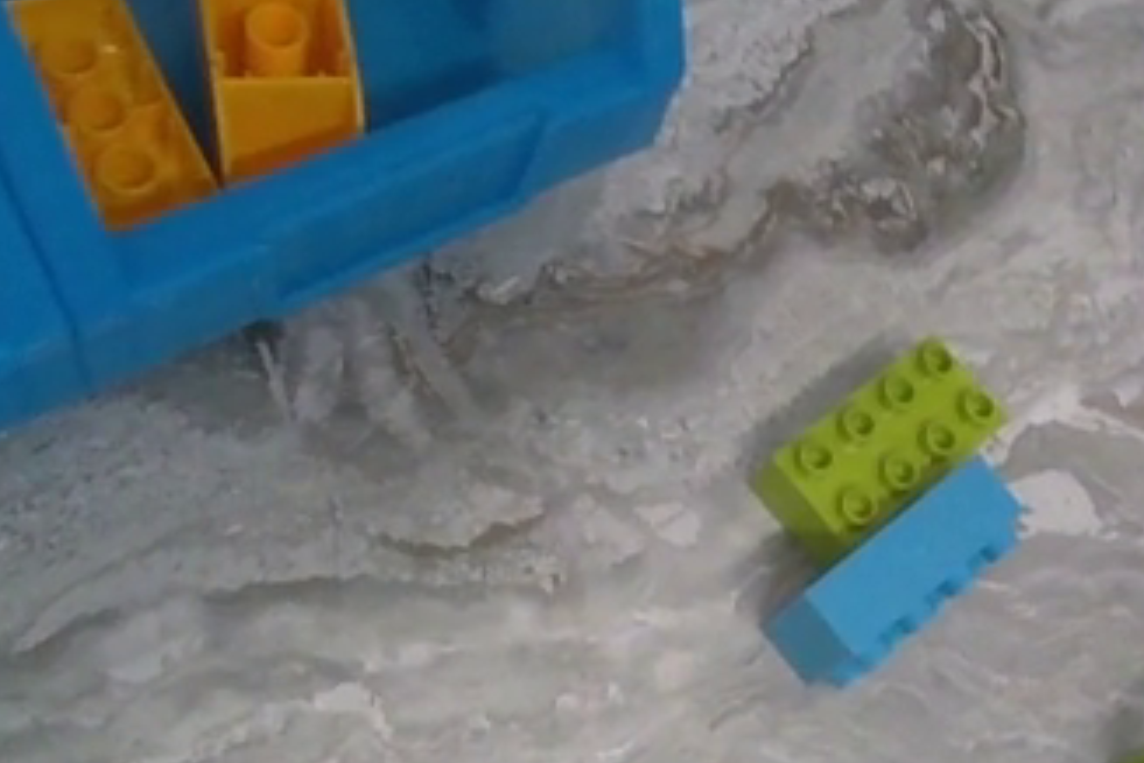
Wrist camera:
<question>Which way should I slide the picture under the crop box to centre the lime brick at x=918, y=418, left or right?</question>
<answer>Left</answer>
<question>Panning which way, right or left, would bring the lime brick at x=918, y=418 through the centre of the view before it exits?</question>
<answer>Right</answer>
